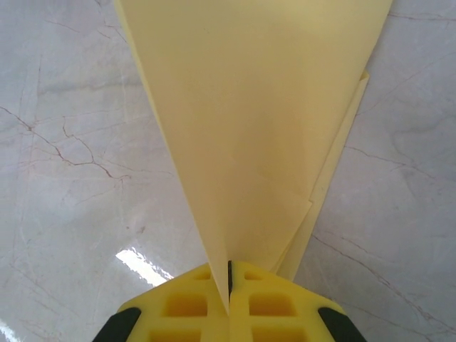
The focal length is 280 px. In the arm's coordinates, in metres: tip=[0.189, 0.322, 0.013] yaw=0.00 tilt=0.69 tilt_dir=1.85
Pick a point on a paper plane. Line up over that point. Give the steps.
Paper plane: at (249, 128)
Going straight down, the gripper lands at: (231, 275)
Error right in the picture ≈ 0.009 m
Error up in the picture ≈ 0.052 m
Picture right, in the arm's axes = (cos(yaw), sin(yaw)) = (cos(0.00), sin(0.00)) = (1.000, 0.000)
Picture up, in the arm's axes = (-sin(yaw), cos(yaw)) = (0.000, 1.000)
Move = error right × picture right + error up × picture up = 0.009 × (1.000, 0.000) + 0.052 × (0.000, 1.000) = (0.009, 0.052) m
Goal = tip + move = (0.189, 0.322) + (0.009, 0.052) = (0.198, 0.374) m
Distance to move = √(0.009² + 0.052²) = 0.053 m
Lined up before the move (within 0.02 m)? 0.053 ≥ 0.02, so no
